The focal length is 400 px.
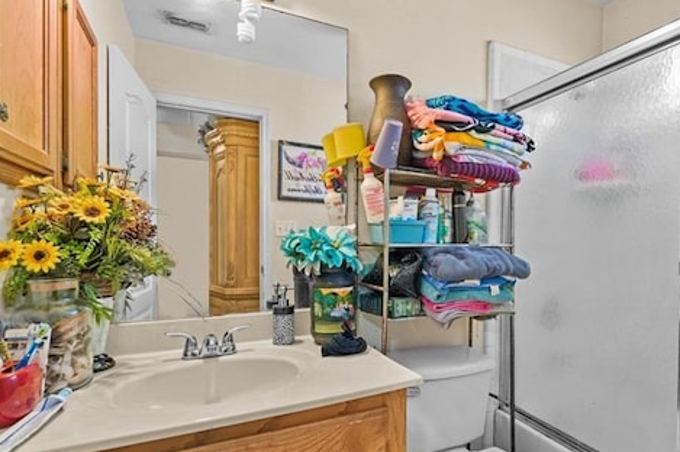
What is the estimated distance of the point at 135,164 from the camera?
1.28m

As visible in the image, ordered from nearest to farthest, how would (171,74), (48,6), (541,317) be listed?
(48,6)
(171,74)
(541,317)

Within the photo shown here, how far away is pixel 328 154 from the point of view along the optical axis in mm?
1459

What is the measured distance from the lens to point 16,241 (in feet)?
3.01

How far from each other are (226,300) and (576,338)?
1393 millimetres

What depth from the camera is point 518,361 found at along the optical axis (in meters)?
1.80

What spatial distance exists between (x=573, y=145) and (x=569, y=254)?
0.46 m

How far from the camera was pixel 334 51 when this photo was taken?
150 centimetres

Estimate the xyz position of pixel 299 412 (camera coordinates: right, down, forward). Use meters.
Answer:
(-0.08, 0.40, 0.85)

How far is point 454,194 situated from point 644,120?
71cm

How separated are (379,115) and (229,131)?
0.49 metres

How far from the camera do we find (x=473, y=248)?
137 centimetres

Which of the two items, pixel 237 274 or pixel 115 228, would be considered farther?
pixel 237 274

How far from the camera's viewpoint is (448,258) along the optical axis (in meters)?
1.27

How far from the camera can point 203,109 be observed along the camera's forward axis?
4.40 feet

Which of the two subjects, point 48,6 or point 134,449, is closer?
point 134,449

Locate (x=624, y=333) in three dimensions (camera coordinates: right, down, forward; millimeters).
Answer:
(1066, 405, 1367)

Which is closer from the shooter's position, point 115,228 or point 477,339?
point 115,228

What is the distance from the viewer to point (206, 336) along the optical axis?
1237 mm

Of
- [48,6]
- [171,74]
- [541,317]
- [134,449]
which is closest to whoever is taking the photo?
[134,449]

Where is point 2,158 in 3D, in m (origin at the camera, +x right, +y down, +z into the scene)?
(-0.61, -0.12, 0.83)

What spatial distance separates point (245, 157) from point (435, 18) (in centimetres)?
102

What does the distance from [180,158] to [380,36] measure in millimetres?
885
